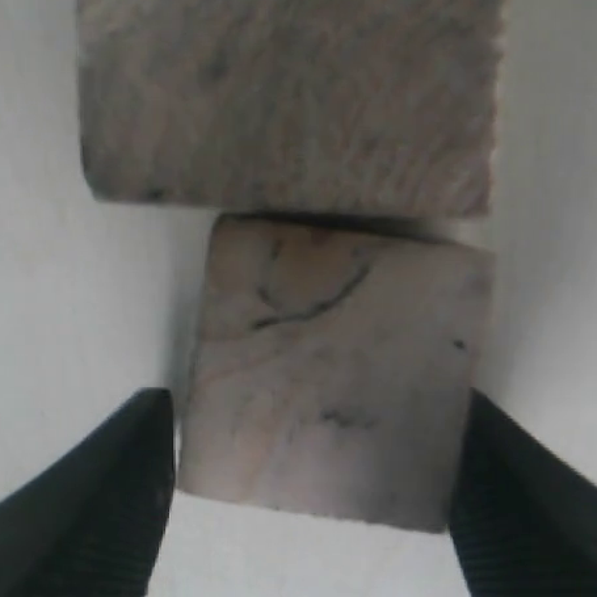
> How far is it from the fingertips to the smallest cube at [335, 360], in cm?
4.1
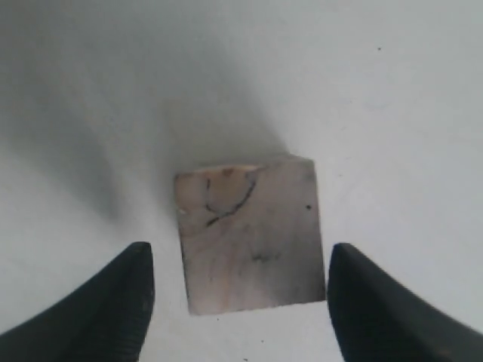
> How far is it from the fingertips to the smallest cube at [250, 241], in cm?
2.2
